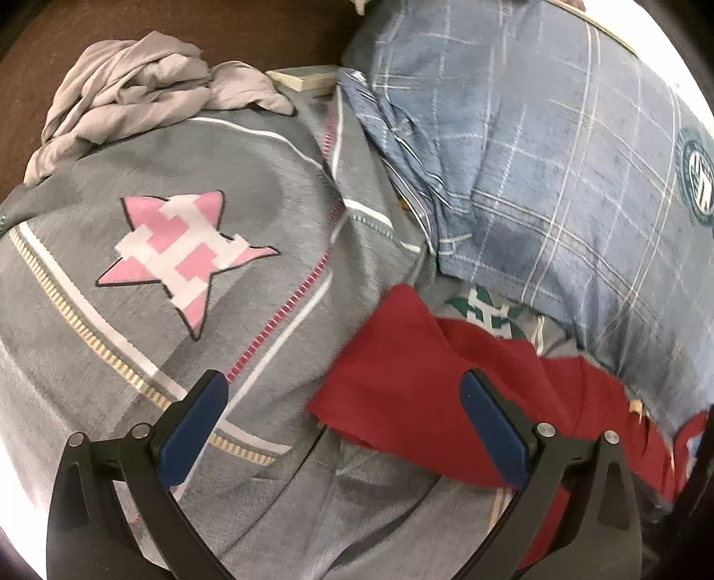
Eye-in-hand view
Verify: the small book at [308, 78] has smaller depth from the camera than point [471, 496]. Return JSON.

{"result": false}

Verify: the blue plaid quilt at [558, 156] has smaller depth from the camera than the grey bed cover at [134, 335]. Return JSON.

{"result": false}

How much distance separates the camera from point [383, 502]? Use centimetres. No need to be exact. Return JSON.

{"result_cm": 14}

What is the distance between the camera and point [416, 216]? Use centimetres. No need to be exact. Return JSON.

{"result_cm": 26}

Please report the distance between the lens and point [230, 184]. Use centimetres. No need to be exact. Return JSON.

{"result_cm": 17}

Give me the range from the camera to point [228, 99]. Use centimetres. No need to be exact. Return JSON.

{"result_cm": 21}

